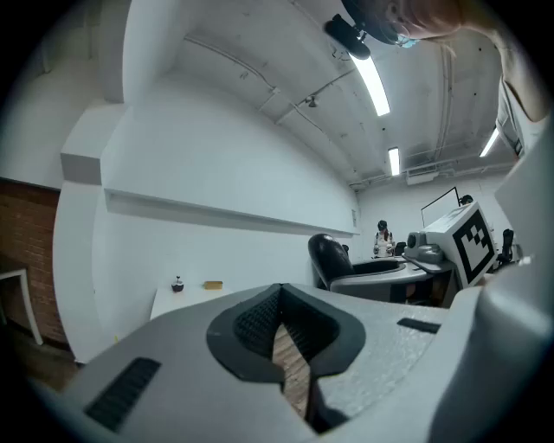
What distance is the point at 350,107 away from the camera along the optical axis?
5.750 feet

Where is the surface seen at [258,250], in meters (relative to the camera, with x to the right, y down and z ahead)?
(-0.254, 0.384, 1.595)

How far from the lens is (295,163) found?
2.16 meters

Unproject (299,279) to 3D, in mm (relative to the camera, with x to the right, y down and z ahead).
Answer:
(349, 980, 2033)

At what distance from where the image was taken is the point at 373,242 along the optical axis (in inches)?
155.98

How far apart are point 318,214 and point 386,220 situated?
3.18m

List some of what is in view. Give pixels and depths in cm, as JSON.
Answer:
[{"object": "yellow box", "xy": [212, 285], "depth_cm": 106.7}]

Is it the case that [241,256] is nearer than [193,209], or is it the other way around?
[193,209]

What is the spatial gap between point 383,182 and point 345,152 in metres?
2.19

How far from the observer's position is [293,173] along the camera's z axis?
2.08m

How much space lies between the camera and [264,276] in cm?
159.3

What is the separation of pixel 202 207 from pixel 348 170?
12.376ft

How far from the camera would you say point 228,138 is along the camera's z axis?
134.6 cm

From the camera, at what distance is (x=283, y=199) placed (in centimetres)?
181.5

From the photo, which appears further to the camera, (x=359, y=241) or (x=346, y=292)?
(x=359, y=241)

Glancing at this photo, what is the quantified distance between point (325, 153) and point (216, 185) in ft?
8.73

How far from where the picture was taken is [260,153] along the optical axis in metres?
1.65

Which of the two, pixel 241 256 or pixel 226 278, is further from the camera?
pixel 241 256
